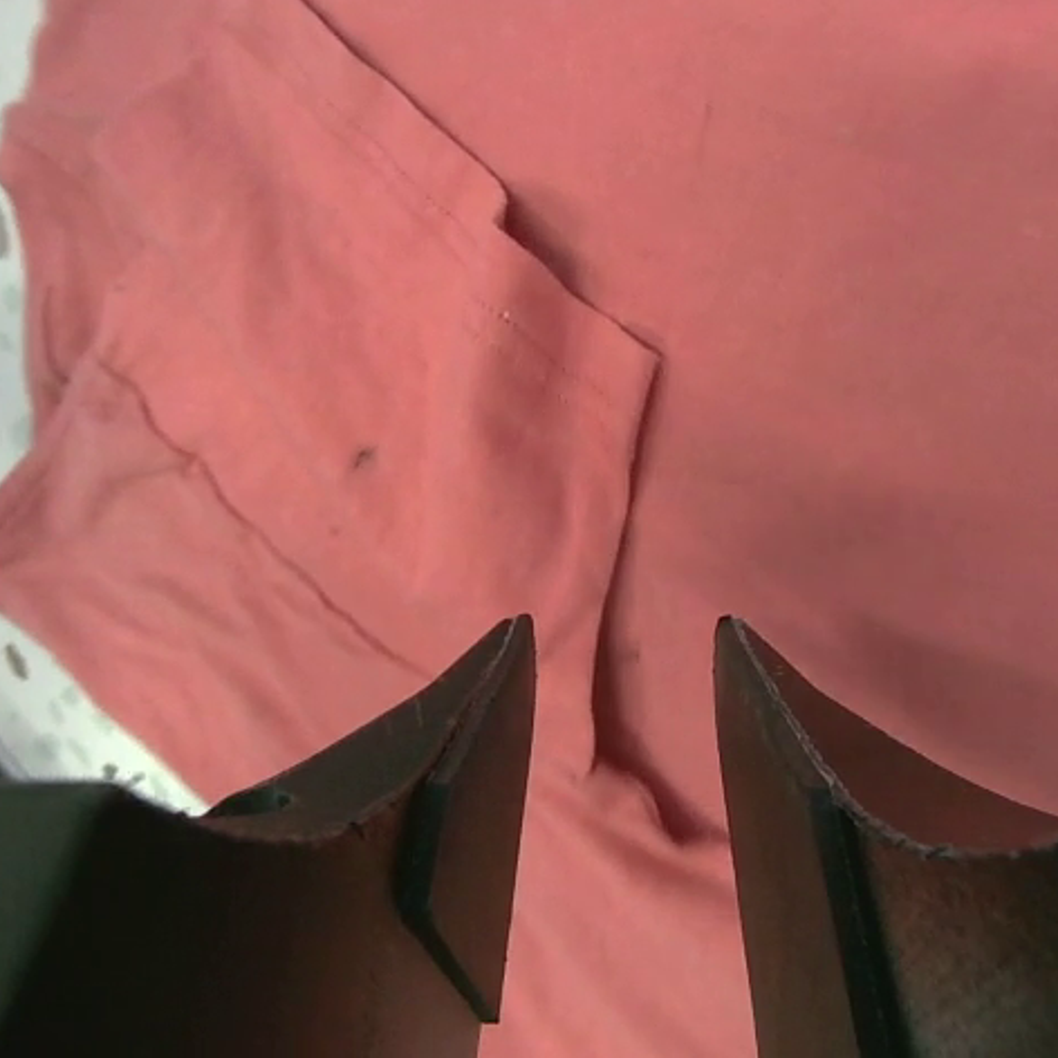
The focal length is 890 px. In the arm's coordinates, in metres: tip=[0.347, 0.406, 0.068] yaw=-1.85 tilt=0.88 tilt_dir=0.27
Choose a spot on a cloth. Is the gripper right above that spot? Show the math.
Cloth: pixel (958, 256)
Going straight down, the gripper lands at: (740, 589)
Offset right in the picture: about 0.043 m
Offset up in the picture: about 0.065 m
Picture right, in the arm's axes = (cos(yaw), sin(yaw)) = (cos(-1.85), sin(-1.85)) = (-0.276, -0.961)
Picture up, in the arm's axes = (-sin(yaw), cos(yaw)) = (0.961, -0.276)
Move = offset right * picture right + offset up * picture up = 0.043 * (-0.276, -0.961) + 0.065 * (0.961, -0.276) = (0.051, -0.059) m
New position = tip + move = (0.347, 0.406) + (0.051, -0.059) = (0.398, 0.347) m
Distance to move = sqrt(0.051^2 + (-0.059)^2) = 0.078 m
Lined up (within 0.02 m)? 0.078 >= 0.02, so no
